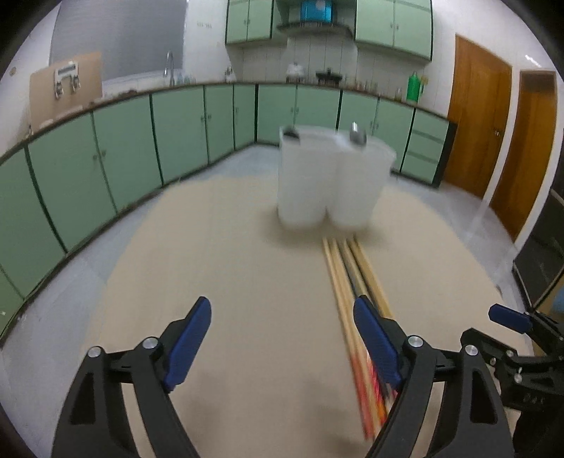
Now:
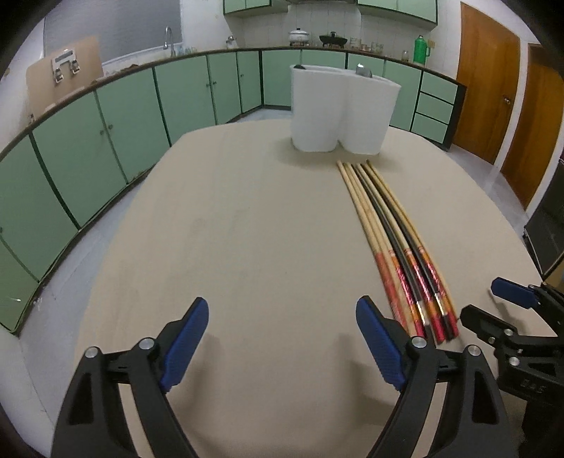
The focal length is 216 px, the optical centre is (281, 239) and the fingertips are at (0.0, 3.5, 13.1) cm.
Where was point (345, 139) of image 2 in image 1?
[332, 211]
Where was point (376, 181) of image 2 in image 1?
[361, 266]
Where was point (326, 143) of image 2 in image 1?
[313, 215]
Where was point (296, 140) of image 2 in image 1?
[282, 211]
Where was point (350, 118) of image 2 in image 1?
[339, 191]
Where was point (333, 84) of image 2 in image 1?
[323, 159]
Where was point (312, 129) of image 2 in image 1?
[299, 202]
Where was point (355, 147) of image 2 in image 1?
[343, 218]
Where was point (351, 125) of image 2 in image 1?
[340, 199]
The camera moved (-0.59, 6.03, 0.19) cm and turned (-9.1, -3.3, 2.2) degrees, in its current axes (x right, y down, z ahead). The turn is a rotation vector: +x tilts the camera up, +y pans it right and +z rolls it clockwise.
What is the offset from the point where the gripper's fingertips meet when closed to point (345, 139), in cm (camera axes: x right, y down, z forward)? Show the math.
Same point in image 1: (332, 211)
Lens distortion: too large to triangulate
Depth by eye ≈ 29.1 cm
Right of the camera ≈ 9.6 cm
Down from the camera ≈ -15.1 cm
From the fingertips = (right, down, depth) - fingertips = (9.6, -15.1, 29.1) - (0.0, 3.5, 13.1) = (9.6, -18.6, 16.0) cm
Would closing now pinch that exact spot? no
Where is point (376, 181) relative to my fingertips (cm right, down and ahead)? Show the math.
Same point in image 1: (361, 266)
Lens distortion: too large to triangulate
Depth by eye ≈ 24.4 cm
Right of the camera ≈ 11.8 cm
Down from the camera ≈ -7.2 cm
From the fingertips = (right, down, depth) - fingertips = (11.8, -7.2, 24.4) - (0.0, 3.5, 13.1) = (11.8, -10.7, 11.3) cm
Would closing now pinch that exact spot? no
